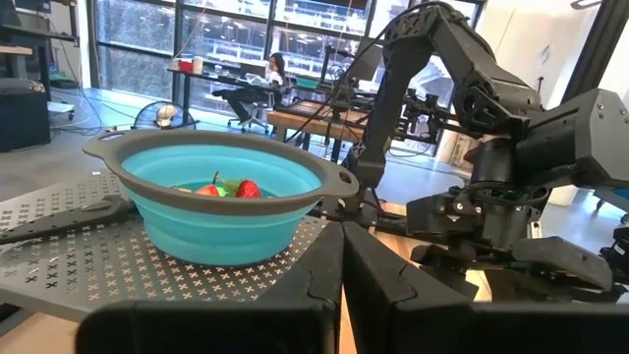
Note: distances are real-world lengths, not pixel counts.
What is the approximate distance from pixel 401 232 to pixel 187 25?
454.6 cm

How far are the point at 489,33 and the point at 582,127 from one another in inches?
160.02

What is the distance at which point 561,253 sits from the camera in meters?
0.213

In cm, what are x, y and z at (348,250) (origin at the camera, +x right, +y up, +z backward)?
(0.9, -1.9, -8.5)

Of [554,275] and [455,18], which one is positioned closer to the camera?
[554,275]

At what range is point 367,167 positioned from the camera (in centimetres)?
66.4

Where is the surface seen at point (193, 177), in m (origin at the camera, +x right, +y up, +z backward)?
(-0.142, 0.003, -0.365)

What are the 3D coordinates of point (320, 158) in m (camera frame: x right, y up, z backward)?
(0.005, 0.024, -0.359)

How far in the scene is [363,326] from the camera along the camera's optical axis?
0.255 ft

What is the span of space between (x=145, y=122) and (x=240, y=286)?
3.112m

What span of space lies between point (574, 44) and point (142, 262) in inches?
179.62

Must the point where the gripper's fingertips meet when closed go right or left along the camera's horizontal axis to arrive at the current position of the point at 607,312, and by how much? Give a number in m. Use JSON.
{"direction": "right", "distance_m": 0.022}

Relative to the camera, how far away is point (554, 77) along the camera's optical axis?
11.523 ft

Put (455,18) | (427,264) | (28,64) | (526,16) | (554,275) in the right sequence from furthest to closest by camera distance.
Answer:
(526,16)
(28,64)
(455,18)
(427,264)
(554,275)

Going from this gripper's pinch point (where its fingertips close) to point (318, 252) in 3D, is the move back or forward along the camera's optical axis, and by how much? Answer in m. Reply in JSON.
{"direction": "back", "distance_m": 0.030}

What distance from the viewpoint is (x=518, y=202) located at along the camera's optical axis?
28.3cm

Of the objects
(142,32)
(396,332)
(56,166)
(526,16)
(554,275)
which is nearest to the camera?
(396,332)

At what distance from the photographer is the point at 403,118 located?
198.7 centimetres

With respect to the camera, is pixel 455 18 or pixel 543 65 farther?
pixel 543 65

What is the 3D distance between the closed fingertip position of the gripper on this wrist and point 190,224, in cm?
15.5

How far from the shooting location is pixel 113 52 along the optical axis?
4364mm

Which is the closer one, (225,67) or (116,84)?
(225,67)

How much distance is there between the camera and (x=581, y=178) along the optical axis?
24.4cm

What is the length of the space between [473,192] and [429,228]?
5.6cm

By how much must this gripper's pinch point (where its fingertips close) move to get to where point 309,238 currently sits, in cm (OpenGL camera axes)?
(-1.8, -4.5, -23.9)

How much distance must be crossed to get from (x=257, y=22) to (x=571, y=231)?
4.219m

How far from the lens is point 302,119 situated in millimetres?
1860
